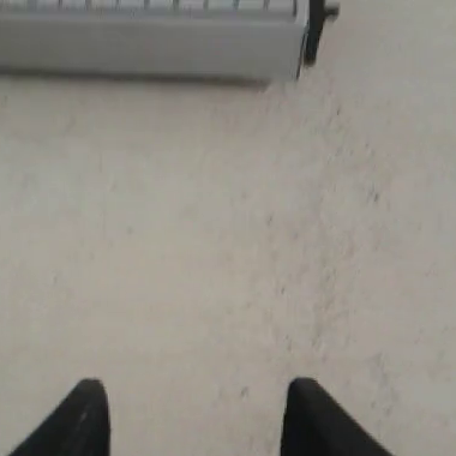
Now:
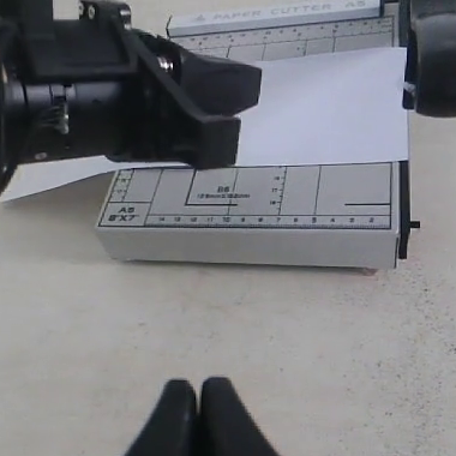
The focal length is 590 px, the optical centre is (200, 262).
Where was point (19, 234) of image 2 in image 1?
out of view
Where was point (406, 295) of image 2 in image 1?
[309, 119]
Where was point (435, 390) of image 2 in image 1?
[344, 254]
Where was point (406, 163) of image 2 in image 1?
out of view
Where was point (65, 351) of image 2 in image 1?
out of view
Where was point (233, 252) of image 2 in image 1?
[54, 50]
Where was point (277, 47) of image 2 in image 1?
out of view
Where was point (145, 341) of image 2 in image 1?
out of view
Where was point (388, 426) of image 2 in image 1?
[279, 308]
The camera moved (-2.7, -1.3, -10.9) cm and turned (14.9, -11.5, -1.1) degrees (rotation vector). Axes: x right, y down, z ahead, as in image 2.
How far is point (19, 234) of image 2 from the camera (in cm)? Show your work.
Match in image 1: out of view, so can't triangulate
Depth by eye ≈ 43.3 cm
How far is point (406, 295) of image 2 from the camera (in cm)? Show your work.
Match in image 1: (309, 119)
Lens distortion: small
With the camera's turn undone = (309, 119) rotated by (-14.9, 11.5, 1.1) degrees = (435, 275)
Disparity in x = 435 − 406 = 29 px
Pixels from centre = 435 − 200 = 235 px
Depth = (focal length × move right − pixels from centre × move ahead) ÷ disparity = (590 × (-2.7) − 235 × (-10.9)) ÷ 29 = (-1593 − (-2561.5)) ÷ 29 = 968.5 ÷ 29 = 33.4 cm
